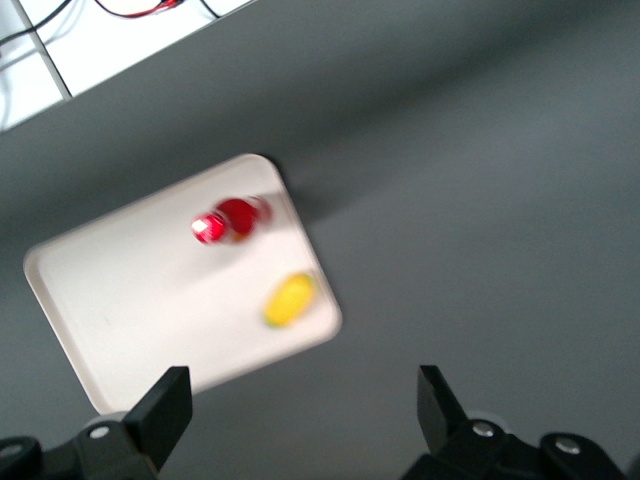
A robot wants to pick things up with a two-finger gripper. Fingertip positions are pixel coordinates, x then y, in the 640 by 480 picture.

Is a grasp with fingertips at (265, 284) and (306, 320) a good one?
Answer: Yes

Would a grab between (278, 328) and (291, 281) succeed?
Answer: No

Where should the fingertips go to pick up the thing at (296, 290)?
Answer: [[270, 283], [309, 310]]

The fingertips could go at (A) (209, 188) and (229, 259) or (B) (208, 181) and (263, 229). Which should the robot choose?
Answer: A

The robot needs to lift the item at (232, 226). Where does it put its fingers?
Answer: [[220, 186], [223, 260]]

